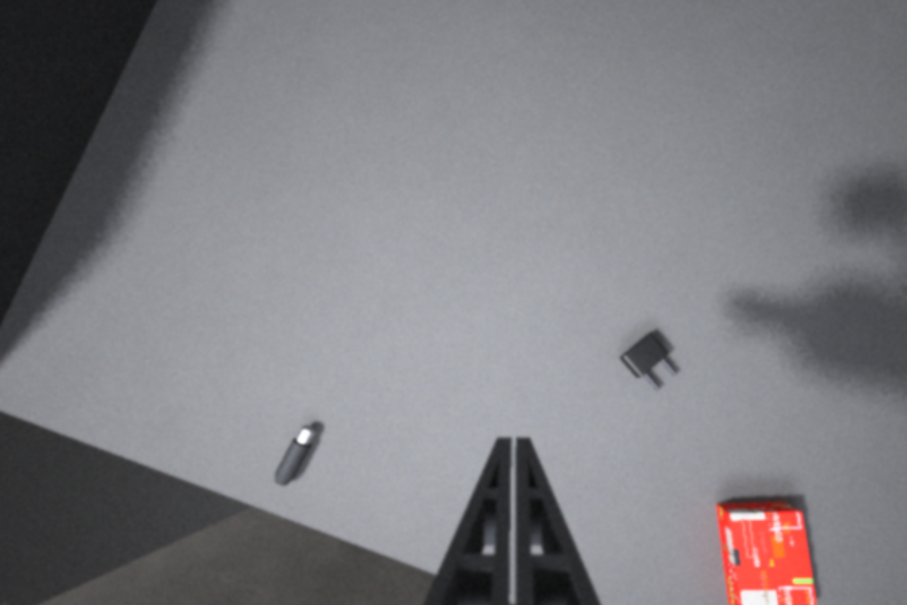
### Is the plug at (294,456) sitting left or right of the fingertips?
Left.

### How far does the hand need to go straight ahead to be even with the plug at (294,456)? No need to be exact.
Roughly 21 cm.

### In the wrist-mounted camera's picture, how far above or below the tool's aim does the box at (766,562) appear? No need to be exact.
Down: 21 cm.

